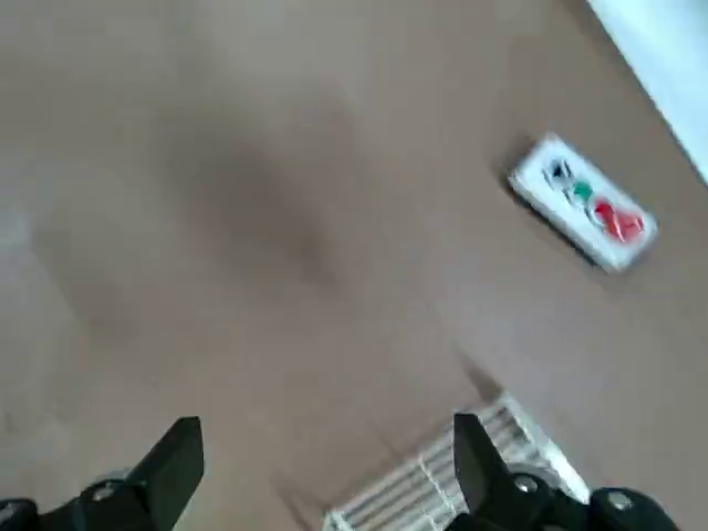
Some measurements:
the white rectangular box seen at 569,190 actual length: 0.181 m
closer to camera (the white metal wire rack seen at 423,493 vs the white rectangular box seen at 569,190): the white rectangular box
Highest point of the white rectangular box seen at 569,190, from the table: 0.080 m
